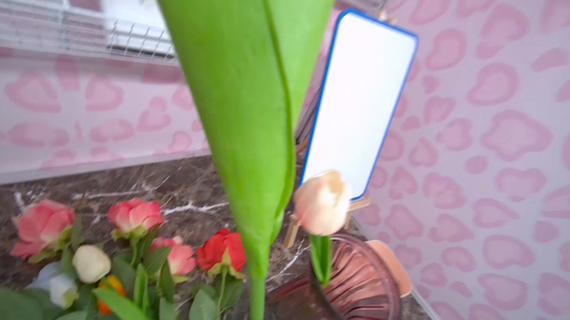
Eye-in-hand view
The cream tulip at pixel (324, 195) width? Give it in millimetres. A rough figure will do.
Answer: Approx. 36 mm.
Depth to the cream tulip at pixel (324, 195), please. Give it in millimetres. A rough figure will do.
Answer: Approx. 148 mm.
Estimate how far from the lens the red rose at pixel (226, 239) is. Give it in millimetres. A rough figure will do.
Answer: Approx. 384 mm.
